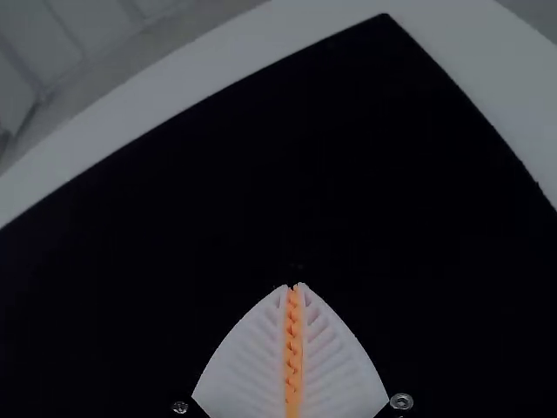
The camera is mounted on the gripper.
Input: Quick check: how far is the white tabletop at pixel column 487, row 69 from the flat black mat at pixel column 287, row 166? I need it in cm.
Output: 29.2
Input: Is the white tabletop at pixel column 487, row 69 more distant from the camera than 30 cm?
Output: yes
Input: I wonder if the flat black mat at pixel column 287, row 166 is further away from the camera than pixel column 305, row 26.
Output: no
Input: Can you tell me which is farther away, pixel column 545, row 155 or pixel column 459, row 17?
Output: pixel column 459, row 17
Input: Which one is more distant from the lens: pixel column 526, row 169 or pixel column 34, row 241?
Output: pixel column 34, row 241
Input: Could you estimate how far pixel column 303, row 23 is from the camera? I need it in cm.
Output: 77.5
